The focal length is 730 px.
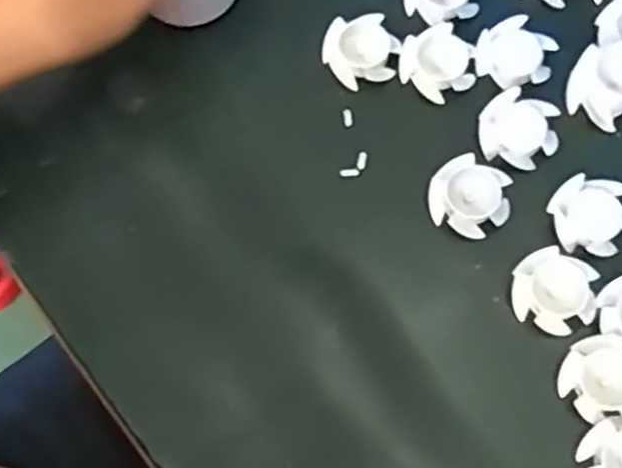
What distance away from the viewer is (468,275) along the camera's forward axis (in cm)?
37.0

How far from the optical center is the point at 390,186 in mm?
382

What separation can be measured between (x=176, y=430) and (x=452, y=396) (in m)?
0.135

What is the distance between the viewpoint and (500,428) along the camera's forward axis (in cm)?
34.9

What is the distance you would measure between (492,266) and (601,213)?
0.060 m

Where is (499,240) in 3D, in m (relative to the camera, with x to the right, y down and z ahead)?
(0.096, 0.003, 0.373)

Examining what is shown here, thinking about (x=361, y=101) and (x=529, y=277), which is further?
(x=361, y=101)

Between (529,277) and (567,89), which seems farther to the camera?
(567,89)

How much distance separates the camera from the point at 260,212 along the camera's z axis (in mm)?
381

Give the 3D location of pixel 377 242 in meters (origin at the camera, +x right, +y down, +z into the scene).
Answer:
(0.035, 0.004, 0.377)

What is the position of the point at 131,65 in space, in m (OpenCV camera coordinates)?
(-0.095, -0.089, 0.382)

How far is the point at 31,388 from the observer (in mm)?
533

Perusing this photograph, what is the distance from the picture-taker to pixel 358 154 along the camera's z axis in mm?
386

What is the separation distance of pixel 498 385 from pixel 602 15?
21.1 centimetres

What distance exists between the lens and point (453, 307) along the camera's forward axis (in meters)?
0.367

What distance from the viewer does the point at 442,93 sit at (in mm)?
393

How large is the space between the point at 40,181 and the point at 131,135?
0.173 feet

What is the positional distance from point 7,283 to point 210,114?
0.757 m

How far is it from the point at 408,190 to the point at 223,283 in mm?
108

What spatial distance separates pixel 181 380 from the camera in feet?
1.162
